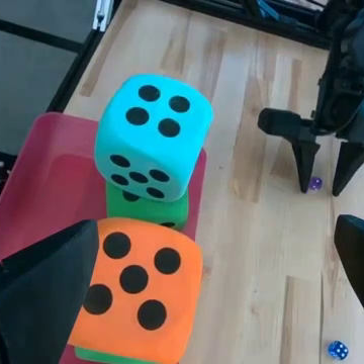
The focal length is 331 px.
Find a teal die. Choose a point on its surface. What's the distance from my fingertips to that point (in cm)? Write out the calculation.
Where the fingertips would meet: pixel (225, 236), depth ≈ 10.9 cm
Teal die: pixel (152, 131), depth ≈ 24.6 cm
Ahead = object depth − fingertip depth = 24.6 − 10.9 = 13.7 cm
Right of the fingertips ≈ -4.1 cm
Down from the fingertips ≈ -5.5 cm
Distance = √(ahead² + right² + down²) = √(13.7² + (-4.1)² + (-5.5)²) = 15.3 cm
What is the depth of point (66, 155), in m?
0.395
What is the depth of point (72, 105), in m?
0.433
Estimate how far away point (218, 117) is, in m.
0.467
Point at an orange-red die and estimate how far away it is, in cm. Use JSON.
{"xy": [136, 289], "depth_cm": 19.4}
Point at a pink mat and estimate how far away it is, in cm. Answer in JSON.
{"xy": [37, 173], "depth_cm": 36.7}
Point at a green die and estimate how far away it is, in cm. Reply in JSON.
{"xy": [147, 210], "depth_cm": 30.4}
